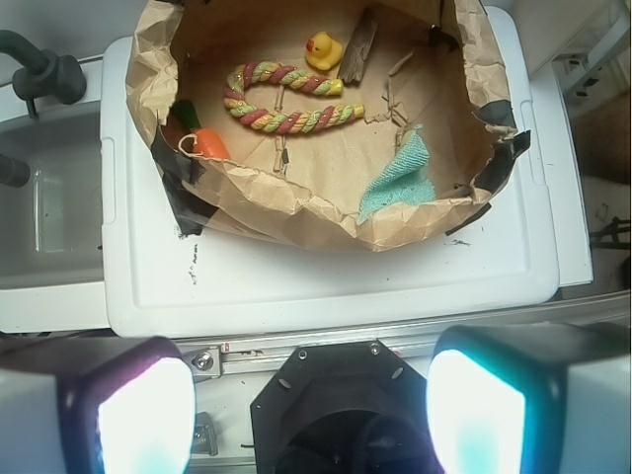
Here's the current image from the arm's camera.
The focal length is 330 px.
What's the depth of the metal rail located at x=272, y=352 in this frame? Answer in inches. Roughly 11.1 in.
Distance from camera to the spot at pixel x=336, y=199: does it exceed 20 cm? yes
